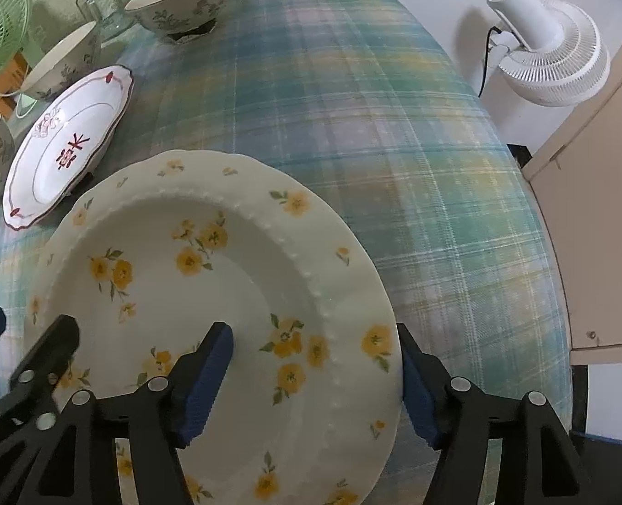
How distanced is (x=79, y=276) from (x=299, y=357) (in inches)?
4.92

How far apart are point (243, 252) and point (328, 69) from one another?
17.2cm

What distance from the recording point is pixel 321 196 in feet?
0.521

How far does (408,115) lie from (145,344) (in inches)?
8.67

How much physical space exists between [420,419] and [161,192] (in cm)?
14.0

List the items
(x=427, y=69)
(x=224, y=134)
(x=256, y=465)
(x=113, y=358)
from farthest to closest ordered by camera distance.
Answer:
1. (x=427, y=69)
2. (x=224, y=134)
3. (x=113, y=358)
4. (x=256, y=465)

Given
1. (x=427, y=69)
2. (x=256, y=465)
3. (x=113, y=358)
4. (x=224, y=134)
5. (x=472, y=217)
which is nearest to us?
(x=256, y=465)

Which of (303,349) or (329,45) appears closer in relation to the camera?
(303,349)

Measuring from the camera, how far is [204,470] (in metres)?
0.097

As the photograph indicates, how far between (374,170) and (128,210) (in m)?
0.139

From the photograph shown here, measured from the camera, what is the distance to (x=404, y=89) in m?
0.187

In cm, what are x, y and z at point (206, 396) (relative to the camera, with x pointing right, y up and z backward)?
(-3.5, -4.8, -8.1)

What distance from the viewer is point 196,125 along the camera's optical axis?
0.181 metres

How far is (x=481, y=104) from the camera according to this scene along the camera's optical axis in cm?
18.4

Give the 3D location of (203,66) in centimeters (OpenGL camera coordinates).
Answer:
(-9.8, 17.2, -20.5)

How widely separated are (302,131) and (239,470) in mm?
197

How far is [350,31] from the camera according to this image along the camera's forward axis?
216mm

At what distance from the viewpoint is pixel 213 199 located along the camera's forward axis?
11.6 cm

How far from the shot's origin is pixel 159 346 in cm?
12.2

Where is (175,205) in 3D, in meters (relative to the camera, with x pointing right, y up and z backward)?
(-0.063, 0.022, -0.119)

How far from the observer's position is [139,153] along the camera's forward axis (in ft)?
0.579

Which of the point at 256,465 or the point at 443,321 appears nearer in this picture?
the point at 256,465
